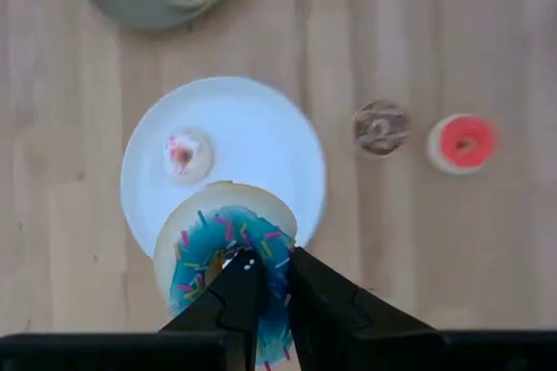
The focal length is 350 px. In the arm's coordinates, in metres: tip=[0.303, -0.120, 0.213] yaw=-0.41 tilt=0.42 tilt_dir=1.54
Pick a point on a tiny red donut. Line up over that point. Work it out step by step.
Tiny red donut: pixel (468, 133)
Where the gripper would land: (286, 224)
Error right in the picture ~ 0.150 m
Error up in the picture ~ 0.075 m
Picture right, in the arm's axes = (cos(yaw), sin(yaw)) = (cos(-0.41), sin(-0.41)) = (0.917, -0.399)
Picture up, in the arm's axes = (-sin(yaw), cos(yaw)) = (0.399, 0.917)
Move = error right * picture right + error up * picture up = 0.150 * (0.917, -0.399) + 0.075 * (0.399, 0.917) = (0.167, 0.009) m
Target = tip + move = (0.303, -0.120) + (0.167, 0.009) = (0.470, -0.111) m
Distance to move = sqrt(0.167**2 + 0.009**2) = 0.167 m
Lined up already (within 0.02 m)? 0.167 >= 0.02, so no
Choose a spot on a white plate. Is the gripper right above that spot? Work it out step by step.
White plate: pixel (257, 127)
Where the gripper would land: (286, 224)
Error right in the picture ~ -0.026 m
Error up in the picture ~ 0.092 m
Picture right, in the arm's axes = (cos(yaw), sin(yaw)) = (cos(-0.41), sin(-0.41)) = (0.917, -0.399)
Picture up, in the arm's axes = (-sin(yaw), cos(yaw)) = (0.399, 0.917)
Move = error right * picture right + error up * picture up = -0.026 * (0.917, -0.399) + 0.092 * (0.399, 0.917) = (0.013, 0.095) m
Target = tip + move = (0.303, -0.120) + (0.013, 0.095) = (0.316, -0.025) m
Distance to move = sqrt(0.013**2 + 0.095**2) = 0.096 m
Lined up (within 0.02 m)? 0.096 >= 0.02, so no
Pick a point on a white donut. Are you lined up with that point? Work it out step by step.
White donut: pixel (188, 150)
Where the gripper would land: (286, 224)
Error right in the picture ~ -0.092 m
Error up in the picture ~ 0.071 m
Picture right, in the arm's axes = (cos(yaw), sin(yaw)) = (cos(-0.41), sin(-0.41)) = (0.917, -0.399)
Picture up, in the arm's axes = (-sin(yaw), cos(yaw)) = (0.399, 0.917)
Move = error right * picture right + error up * picture up = -0.092 * (0.917, -0.399) + 0.071 * (0.399, 0.917) = (-0.056, 0.102) m
Target = tip + move = (0.303, -0.120) + (-0.056, 0.102) = (0.247, -0.018) m
Distance to move = sqrt((-0.056)**2 + 0.102**2) = 0.116 m
Lined up (within 0.02 m)? 0.116 >= 0.02, so no
